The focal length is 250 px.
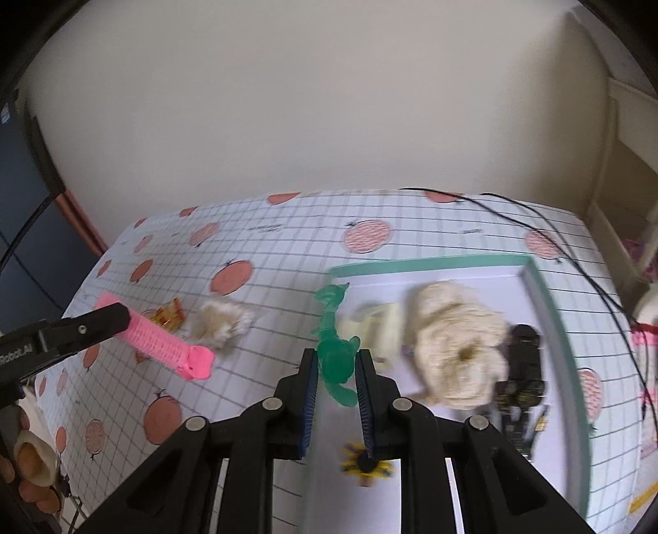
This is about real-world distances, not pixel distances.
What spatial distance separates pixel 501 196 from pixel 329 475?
0.447 meters

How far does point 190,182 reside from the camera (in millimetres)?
570

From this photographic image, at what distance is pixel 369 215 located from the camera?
1.187 feet

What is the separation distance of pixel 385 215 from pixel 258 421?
335 mm

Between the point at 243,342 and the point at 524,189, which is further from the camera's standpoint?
the point at 524,189

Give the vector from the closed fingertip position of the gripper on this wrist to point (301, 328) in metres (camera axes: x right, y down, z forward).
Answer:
(-0.034, 0.004, 0.132)

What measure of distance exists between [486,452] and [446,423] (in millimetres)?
20

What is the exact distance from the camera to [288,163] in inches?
18.56

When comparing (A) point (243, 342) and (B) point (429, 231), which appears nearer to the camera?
(A) point (243, 342)

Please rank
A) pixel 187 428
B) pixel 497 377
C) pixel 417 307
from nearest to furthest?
1. pixel 187 428
2. pixel 497 377
3. pixel 417 307

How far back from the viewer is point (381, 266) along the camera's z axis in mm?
257

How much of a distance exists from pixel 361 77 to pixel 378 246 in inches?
11.55

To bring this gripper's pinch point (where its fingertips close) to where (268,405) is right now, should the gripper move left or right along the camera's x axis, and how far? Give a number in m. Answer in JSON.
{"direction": "left", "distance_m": 0.023}

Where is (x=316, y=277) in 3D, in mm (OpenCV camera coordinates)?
(-20, -14, 303)

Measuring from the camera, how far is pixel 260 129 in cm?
42.1

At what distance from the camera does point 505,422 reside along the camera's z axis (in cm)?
12.8

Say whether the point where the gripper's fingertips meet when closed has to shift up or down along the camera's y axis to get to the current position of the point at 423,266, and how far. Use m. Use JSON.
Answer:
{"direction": "up", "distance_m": 0.061}

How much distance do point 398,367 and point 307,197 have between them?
34.2 centimetres

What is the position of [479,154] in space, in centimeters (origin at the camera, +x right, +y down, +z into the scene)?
(25.9, -24.0, 34.6)

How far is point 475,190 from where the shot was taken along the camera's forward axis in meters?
0.402

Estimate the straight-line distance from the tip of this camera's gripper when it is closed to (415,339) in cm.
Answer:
8.2

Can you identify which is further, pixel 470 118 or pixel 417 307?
pixel 470 118

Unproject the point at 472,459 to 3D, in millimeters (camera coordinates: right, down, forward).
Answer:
(41, 50, 54)

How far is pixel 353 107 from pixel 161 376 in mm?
505

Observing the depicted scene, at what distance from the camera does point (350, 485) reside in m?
0.153

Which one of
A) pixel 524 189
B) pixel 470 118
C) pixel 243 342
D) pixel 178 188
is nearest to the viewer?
pixel 243 342

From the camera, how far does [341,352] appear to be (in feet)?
0.380
